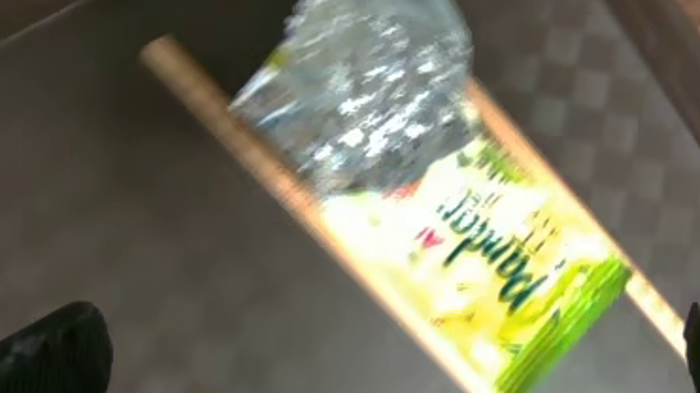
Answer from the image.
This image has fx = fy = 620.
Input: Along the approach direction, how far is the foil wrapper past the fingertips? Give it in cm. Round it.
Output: About 8 cm, forward only.
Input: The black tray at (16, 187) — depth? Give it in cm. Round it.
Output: Looks like 19 cm.
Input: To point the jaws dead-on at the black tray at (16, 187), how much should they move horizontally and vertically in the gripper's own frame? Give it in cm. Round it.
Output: The gripper should go 12 cm left and 3 cm down.
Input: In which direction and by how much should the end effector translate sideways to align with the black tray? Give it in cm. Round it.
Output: Just about 12 cm left.
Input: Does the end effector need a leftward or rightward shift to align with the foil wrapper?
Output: Left, I think.
